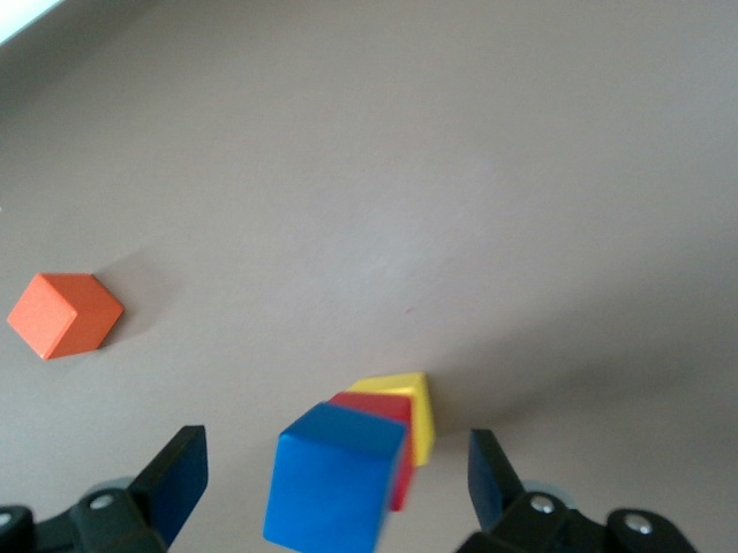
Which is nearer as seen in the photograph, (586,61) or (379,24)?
(586,61)

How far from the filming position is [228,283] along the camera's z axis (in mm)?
361

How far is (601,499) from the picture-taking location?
297 millimetres

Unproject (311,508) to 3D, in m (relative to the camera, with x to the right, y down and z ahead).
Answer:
(-0.022, 0.086, 0.164)

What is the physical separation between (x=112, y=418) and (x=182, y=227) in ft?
0.591

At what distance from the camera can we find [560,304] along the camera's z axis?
303 mm

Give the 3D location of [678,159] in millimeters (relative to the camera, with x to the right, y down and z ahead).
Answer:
(199, -77, 287)

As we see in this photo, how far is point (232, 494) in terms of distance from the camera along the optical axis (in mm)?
360

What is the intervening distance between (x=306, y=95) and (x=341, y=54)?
1.60 inches

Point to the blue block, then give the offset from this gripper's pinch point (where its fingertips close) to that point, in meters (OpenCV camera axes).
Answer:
[332, 489], offset (-0.004, 0.018, -0.001)

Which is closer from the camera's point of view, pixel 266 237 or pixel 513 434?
pixel 513 434

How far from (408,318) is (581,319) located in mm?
118

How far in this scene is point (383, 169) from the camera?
33.2 centimetres

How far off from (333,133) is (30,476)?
41.5cm

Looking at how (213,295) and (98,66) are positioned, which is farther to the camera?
(98,66)

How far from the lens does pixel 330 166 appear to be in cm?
34.2

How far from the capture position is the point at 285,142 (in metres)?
0.350

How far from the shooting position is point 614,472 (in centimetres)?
29.5
